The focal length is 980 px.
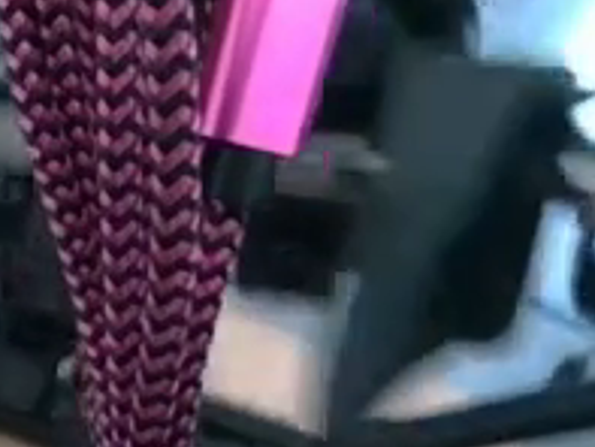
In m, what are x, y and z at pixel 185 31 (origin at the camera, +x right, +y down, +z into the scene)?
(-0.009, -0.016, 0.083)

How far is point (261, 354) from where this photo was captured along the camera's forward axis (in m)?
0.694

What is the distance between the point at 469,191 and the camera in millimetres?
184

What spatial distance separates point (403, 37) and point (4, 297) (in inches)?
14.80

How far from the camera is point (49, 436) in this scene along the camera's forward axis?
1.771ft

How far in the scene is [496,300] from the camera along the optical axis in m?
0.199

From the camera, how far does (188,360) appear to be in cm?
9.0

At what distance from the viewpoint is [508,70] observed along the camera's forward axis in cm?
18.4

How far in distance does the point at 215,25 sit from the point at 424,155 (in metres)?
0.094

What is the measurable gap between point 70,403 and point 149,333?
0.482 meters

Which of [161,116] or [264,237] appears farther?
[264,237]

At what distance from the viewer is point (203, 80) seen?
90 mm

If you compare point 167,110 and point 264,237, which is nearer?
point 167,110

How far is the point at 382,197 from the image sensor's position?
0.176 m

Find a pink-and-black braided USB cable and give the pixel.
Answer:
(110, 158)

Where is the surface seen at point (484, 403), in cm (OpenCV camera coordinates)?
(9.4, 9.5, 54.3)

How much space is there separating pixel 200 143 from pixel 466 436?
0.475m

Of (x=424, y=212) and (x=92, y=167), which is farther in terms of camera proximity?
(x=424, y=212)
